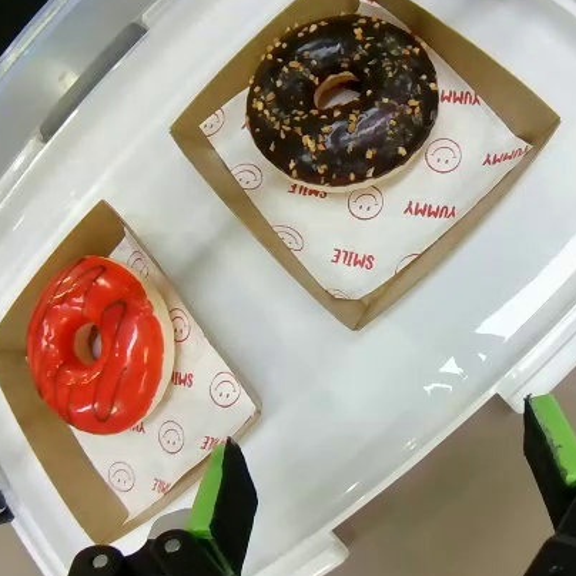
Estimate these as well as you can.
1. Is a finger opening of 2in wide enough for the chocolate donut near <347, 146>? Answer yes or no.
No
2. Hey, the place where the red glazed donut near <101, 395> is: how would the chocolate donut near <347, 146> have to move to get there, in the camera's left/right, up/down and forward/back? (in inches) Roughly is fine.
5in left, then 5in down, then 1in forward
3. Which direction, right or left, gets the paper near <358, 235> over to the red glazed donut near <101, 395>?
Left
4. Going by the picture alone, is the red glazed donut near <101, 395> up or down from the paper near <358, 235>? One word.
Down
